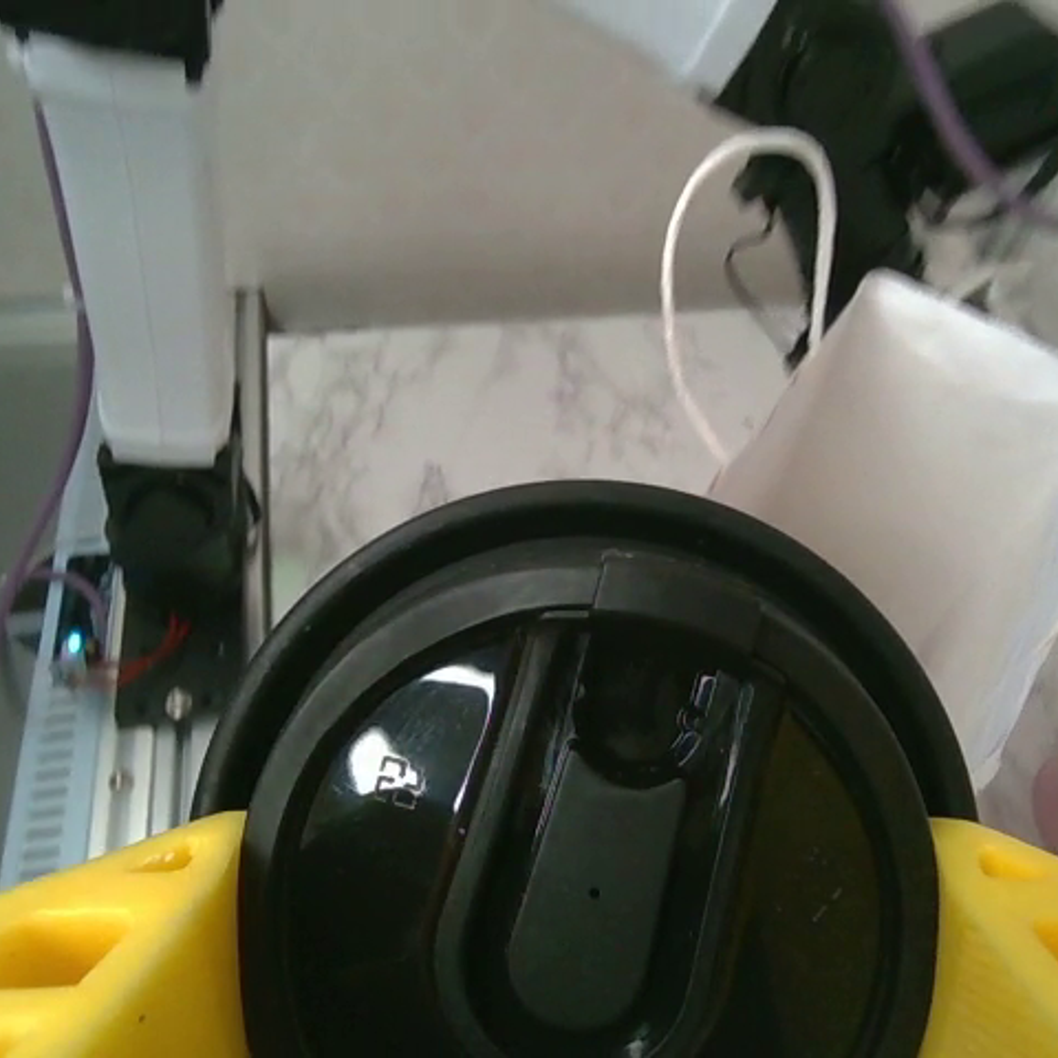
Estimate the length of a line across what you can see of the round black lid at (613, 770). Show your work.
Real size ≈ 8.3 cm
Opposite edges: (206, 770), (964, 770)
Apparent size = 964 - 206 = 758 px
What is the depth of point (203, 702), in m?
0.50
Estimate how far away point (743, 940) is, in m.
0.08
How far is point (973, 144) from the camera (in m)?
0.36
